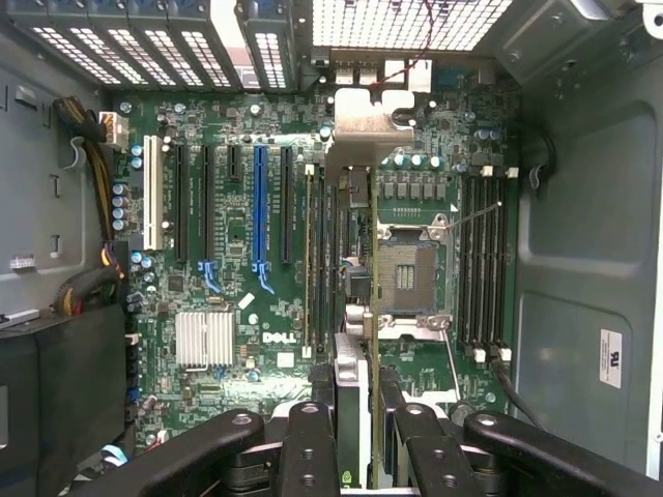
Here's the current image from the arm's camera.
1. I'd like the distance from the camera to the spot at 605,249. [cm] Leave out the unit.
23.3
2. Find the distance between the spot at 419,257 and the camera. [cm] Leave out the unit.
32.6
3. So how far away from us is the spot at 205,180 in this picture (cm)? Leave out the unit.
31.9
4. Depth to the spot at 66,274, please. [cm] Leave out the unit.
27.2
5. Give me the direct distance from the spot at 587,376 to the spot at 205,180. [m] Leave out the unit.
0.295
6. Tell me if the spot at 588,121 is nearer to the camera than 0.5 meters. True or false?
true
